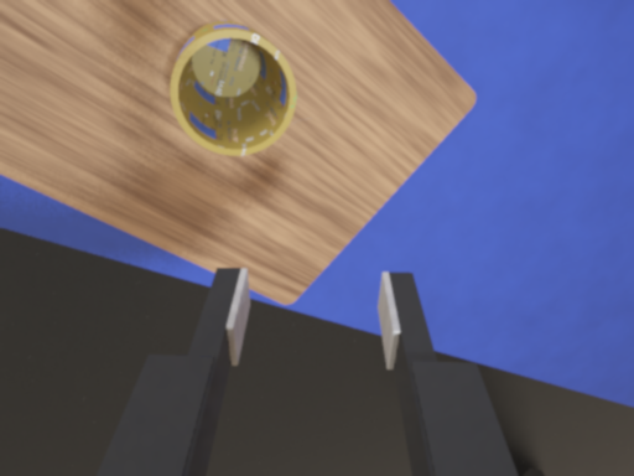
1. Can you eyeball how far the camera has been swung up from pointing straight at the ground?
36 deg
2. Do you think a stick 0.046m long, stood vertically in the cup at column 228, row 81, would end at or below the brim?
Yes
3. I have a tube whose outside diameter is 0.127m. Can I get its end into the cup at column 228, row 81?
No
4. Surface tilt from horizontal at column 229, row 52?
0 deg
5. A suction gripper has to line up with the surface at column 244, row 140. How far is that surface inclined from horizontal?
88 deg
